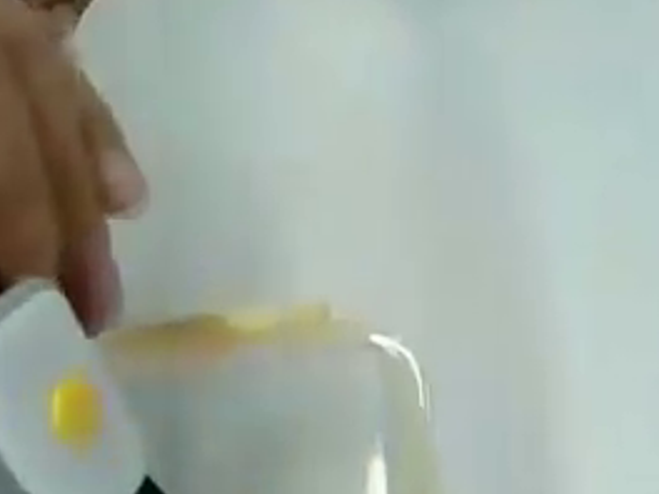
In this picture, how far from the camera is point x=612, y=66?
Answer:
About 30 cm.
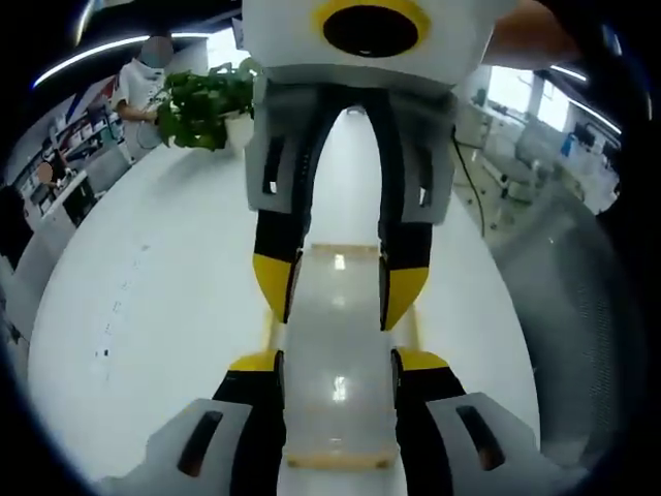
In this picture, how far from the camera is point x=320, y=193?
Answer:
About 39 cm.
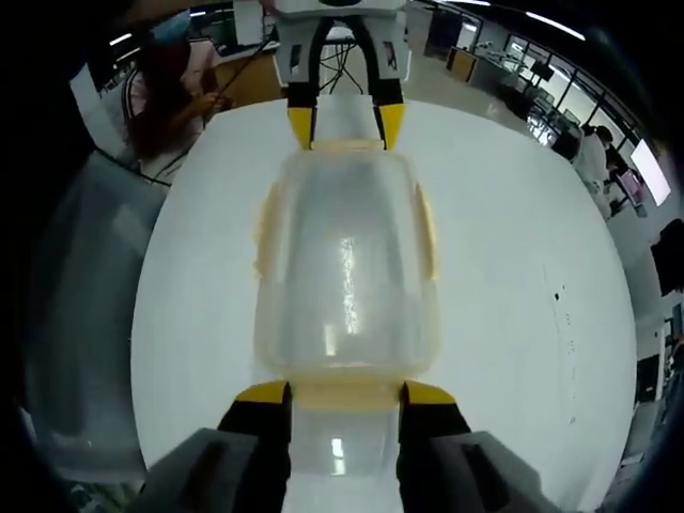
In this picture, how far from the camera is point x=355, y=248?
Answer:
About 18 cm.
